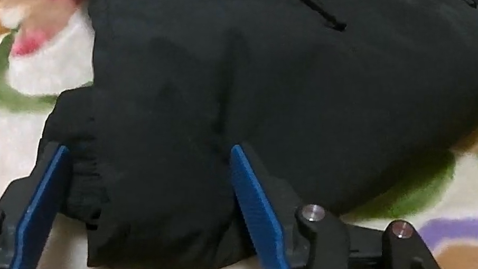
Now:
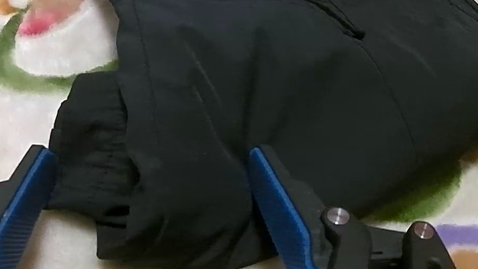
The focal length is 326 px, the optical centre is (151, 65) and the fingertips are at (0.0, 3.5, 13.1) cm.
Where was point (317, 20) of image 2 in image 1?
[296, 15]
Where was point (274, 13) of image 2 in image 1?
[253, 12]
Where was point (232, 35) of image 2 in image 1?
[208, 38]
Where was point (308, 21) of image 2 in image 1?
[287, 17]
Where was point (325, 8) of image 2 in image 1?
[306, 1]
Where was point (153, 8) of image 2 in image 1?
[128, 19]
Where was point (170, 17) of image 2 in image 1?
[145, 26]
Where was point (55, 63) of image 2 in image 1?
[48, 82]
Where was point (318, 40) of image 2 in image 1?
[297, 36]
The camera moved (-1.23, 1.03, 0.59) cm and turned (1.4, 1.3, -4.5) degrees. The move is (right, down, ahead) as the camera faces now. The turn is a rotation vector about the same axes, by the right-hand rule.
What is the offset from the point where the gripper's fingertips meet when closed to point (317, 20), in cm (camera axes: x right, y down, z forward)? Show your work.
In image 1: (296, 15)
Lens distortion: too large to triangulate
Depth: about 15.8 cm
Right of the camera: about 8.9 cm
Down from the camera: about -2.4 cm
Offset = (right, down, depth) - fingertips = (8.9, -2.4, 15.8) - (0.0, 3.5, 13.1) = (8.9, -5.9, 2.7) cm
Would closing now pinch that exact spot? no
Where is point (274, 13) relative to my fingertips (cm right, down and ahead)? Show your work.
In image 1: (253, 12)
Lens distortion: too large to triangulate
Depth: about 16.0 cm
Right of the camera: about 6.5 cm
Down from the camera: about -2.7 cm
Offset = (right, down, depth) - fingertips = (6.5, -2.7, 16.0) - (0.0, 3.5, 13.1) = (6.5, -6.2, 2.9) cm
Would closing now pinch that exact spot? no
